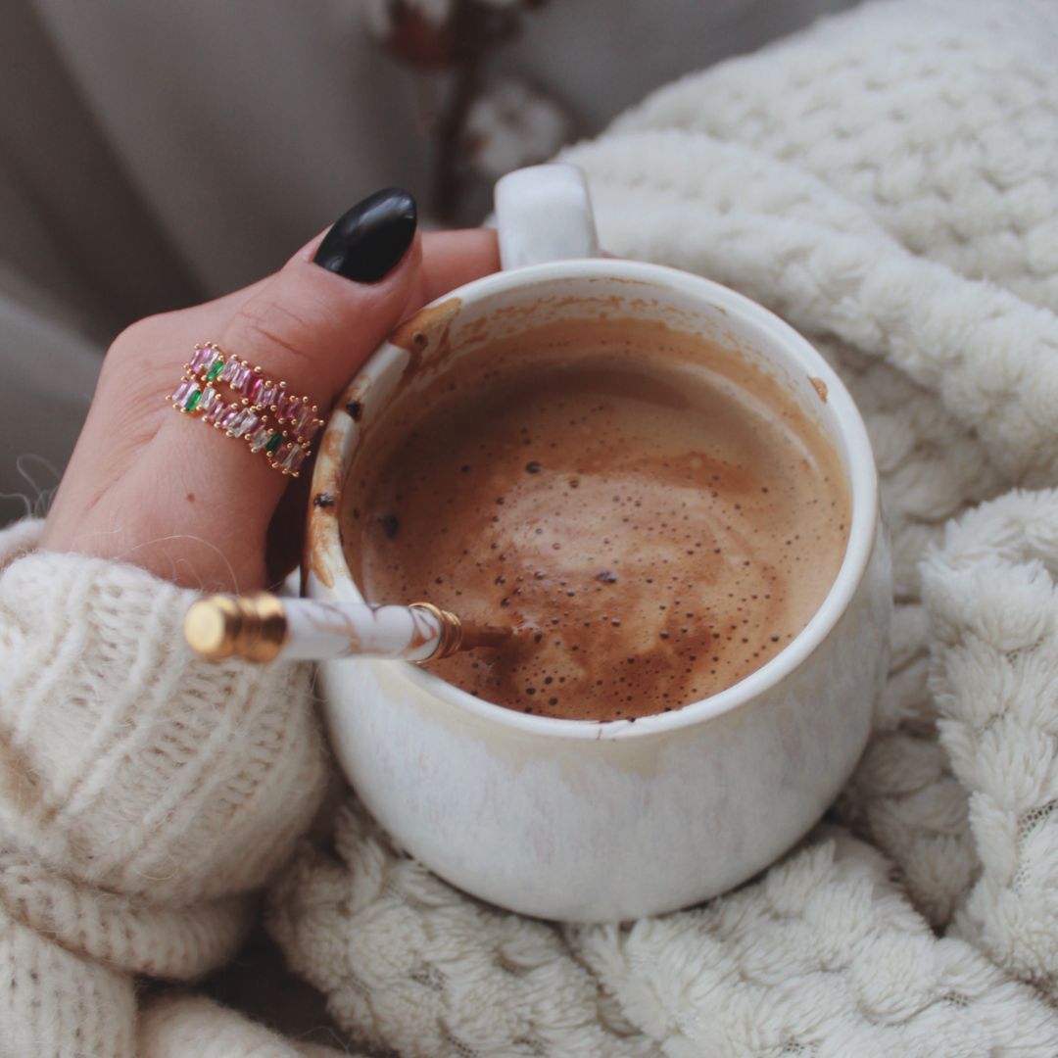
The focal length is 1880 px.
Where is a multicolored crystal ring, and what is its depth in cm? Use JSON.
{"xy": [248, 407], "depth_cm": 31.6}
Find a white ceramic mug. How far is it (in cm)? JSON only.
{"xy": [605, 775], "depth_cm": 28.6}
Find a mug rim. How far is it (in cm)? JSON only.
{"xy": [744, 686], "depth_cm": 28.4}
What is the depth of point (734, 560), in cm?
34.0
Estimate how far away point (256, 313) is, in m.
0.323
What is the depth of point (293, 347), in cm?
31.7
